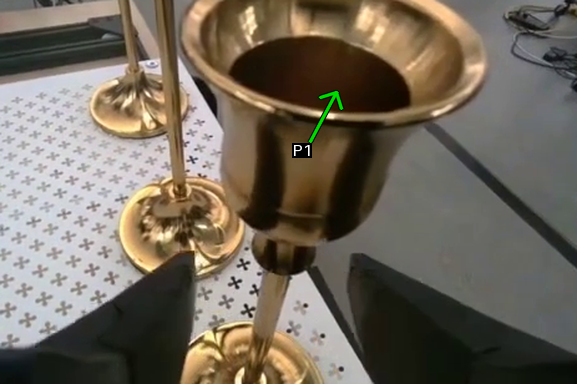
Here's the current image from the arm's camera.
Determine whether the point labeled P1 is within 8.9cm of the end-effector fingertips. Yes
